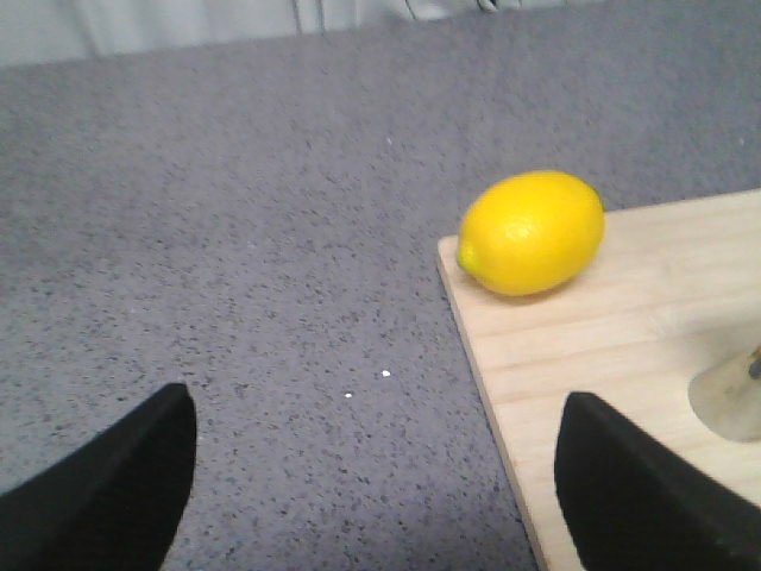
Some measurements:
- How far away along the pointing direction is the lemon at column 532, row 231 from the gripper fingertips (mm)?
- Around 185 mm forward.
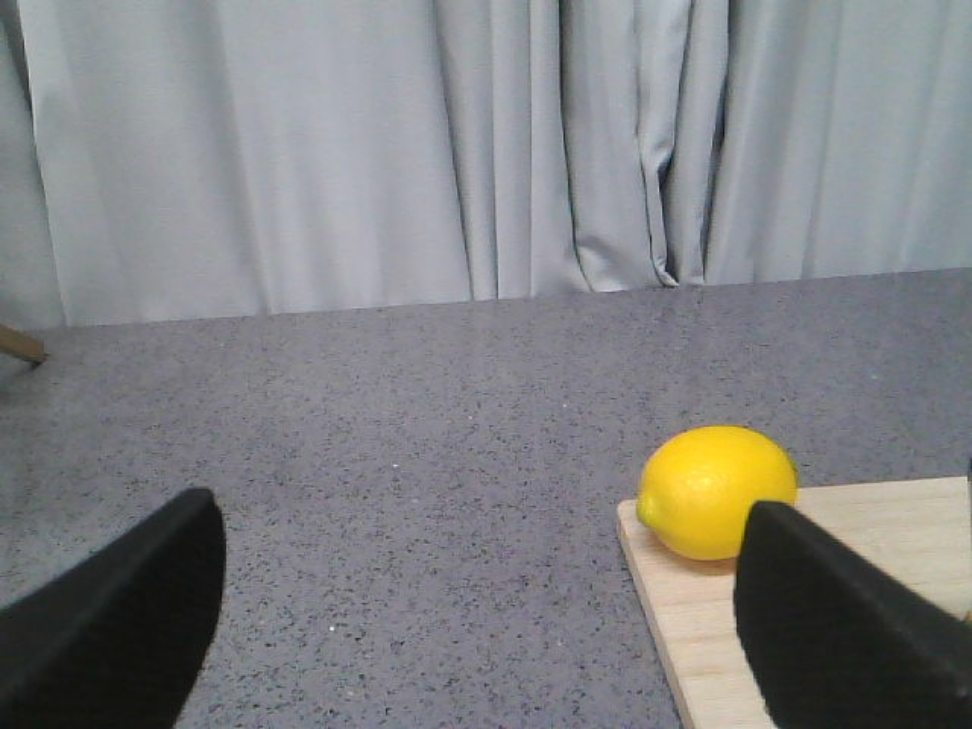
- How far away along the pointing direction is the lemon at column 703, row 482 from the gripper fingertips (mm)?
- Around 220 mm forward.
